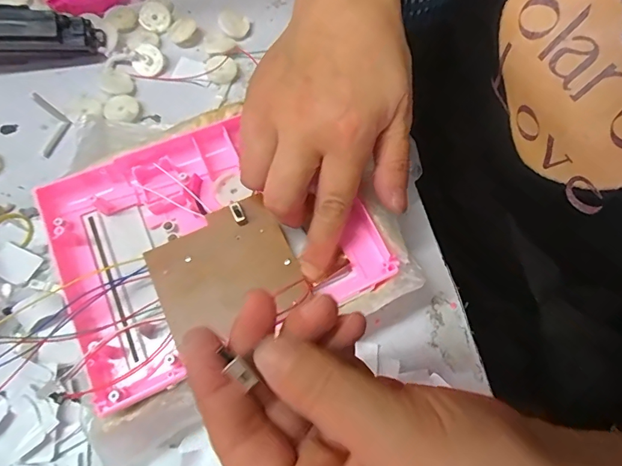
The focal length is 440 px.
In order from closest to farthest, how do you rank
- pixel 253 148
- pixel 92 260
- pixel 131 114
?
pixel 253 148 < pixel 92 260 < pixel 131 114

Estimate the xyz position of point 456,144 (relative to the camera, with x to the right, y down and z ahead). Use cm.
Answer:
(10.5, -6.4, 30.3)

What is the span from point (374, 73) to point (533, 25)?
7.6 centimetres

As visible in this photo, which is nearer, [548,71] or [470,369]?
[548,71]

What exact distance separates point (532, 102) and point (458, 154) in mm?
110

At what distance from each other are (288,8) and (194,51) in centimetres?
8.6

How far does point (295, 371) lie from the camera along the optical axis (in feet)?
0.483

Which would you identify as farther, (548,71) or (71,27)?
(71,27)

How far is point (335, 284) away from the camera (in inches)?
9.83

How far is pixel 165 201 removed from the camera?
271 millimetres

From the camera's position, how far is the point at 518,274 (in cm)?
30.6

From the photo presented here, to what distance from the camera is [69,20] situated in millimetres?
335

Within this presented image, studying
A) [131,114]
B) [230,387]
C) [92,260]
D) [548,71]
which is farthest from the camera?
[131,114]

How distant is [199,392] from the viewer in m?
0.159

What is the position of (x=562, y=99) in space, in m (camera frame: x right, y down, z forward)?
(0.110, -0.059, 0.178)

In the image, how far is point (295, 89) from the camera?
218 millimetres

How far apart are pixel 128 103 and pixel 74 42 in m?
0.059

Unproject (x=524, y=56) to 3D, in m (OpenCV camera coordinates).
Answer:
(0.099, -0.082, 0.190)

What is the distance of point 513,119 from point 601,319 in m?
0.162

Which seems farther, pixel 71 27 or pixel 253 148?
pixel 71 27

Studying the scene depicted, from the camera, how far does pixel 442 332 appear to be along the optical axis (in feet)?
0.866

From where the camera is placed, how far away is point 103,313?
0.826 ft

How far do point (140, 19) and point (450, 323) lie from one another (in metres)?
0.326
